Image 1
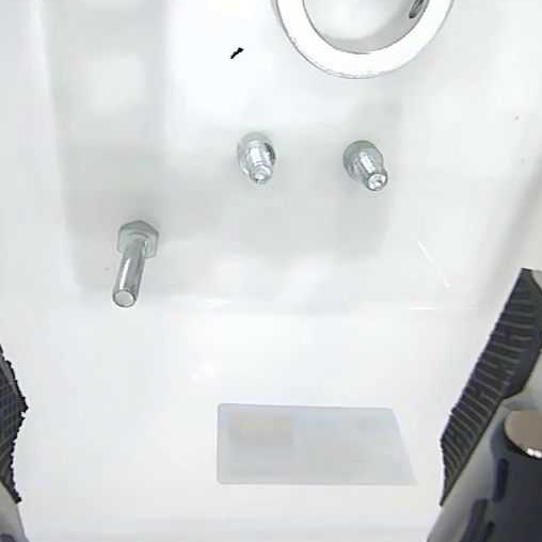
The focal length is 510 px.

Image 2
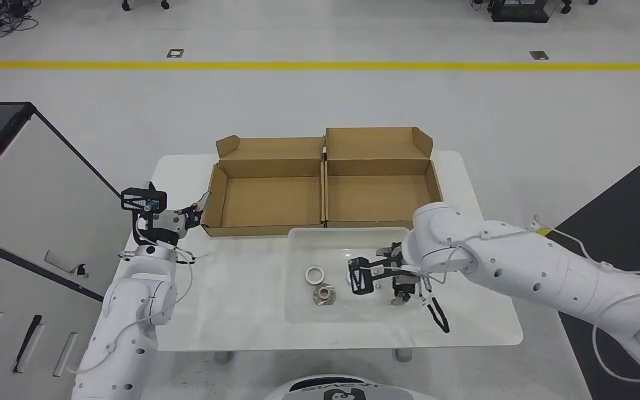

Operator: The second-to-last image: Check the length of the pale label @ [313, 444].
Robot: It's 6.2 centimeters long.
